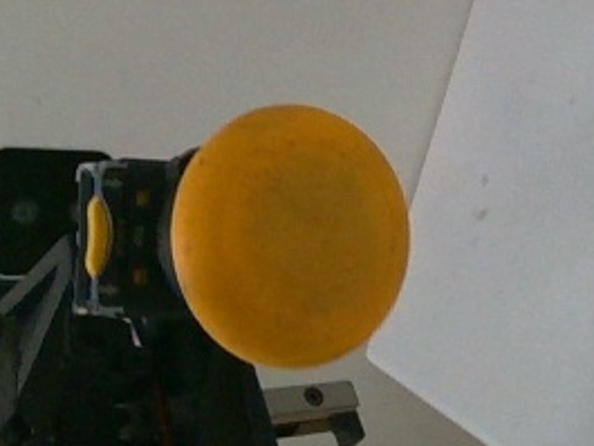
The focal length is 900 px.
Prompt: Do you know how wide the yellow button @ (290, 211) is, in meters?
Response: Measured across, the yellow button @ (290, 211) comes to 0.035m.

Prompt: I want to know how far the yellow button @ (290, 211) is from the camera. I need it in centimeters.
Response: Looking through the camera, the yellow button @ (290, 211) is about 12.4cm away.

